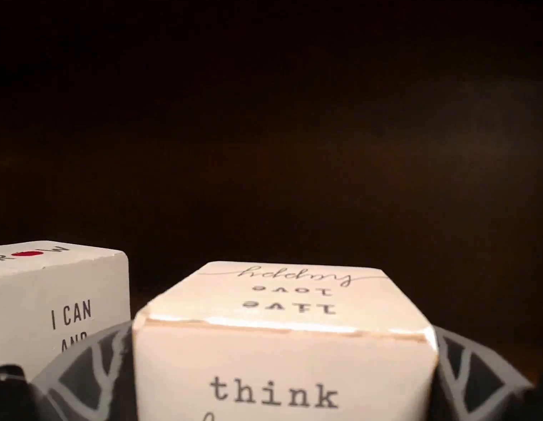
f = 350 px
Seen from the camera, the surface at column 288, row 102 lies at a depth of 34.4cm.
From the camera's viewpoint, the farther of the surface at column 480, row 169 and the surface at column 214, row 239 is the surface at column 214, row 239.
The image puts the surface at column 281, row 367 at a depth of 7.7cm.
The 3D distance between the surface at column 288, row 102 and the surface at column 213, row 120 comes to 8.7cm.
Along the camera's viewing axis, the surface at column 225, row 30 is 36.6cm out.
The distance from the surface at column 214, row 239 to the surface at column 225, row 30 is 22.5cm.
